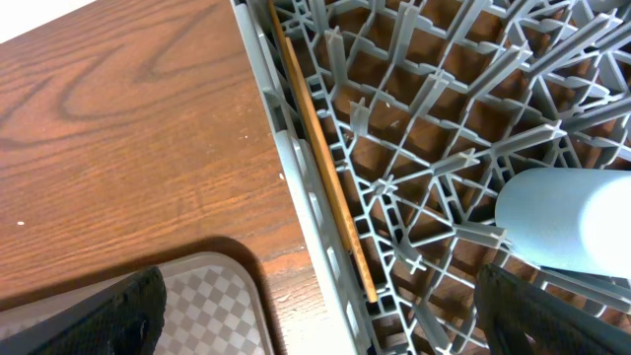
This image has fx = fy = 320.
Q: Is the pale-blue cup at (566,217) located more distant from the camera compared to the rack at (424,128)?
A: no
